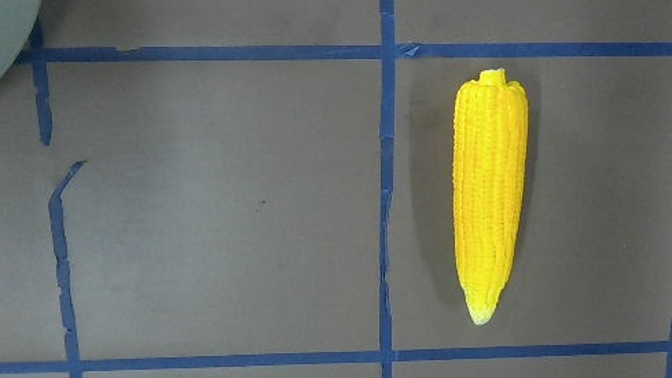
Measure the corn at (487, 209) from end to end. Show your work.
Physical size ≈ 18.4 cm
Endpoints: (485, 322), (491, 71)
Size in pixels = √((491 − 485)² + (322 − 71)²) = 251 px
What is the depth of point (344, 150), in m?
0.47
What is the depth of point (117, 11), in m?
0.44
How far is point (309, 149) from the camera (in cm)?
46.7
